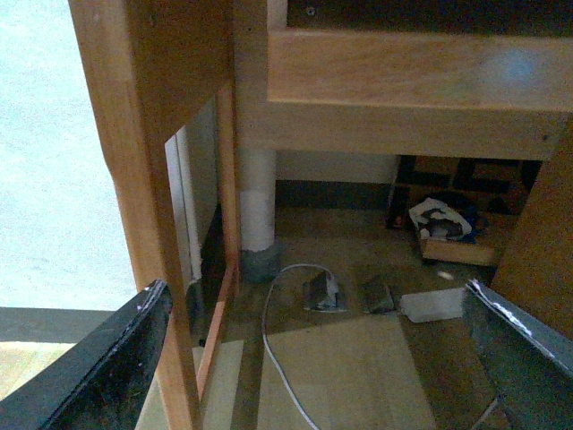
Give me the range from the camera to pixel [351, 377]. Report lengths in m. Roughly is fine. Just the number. 0.77
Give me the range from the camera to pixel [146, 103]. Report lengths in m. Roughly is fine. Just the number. 0.28
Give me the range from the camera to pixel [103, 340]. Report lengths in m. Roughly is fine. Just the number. 0.07
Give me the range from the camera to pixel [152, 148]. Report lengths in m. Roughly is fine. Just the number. 0.30
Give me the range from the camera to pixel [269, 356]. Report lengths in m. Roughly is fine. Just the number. 0.81
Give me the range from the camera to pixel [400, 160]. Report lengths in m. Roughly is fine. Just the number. 1.21
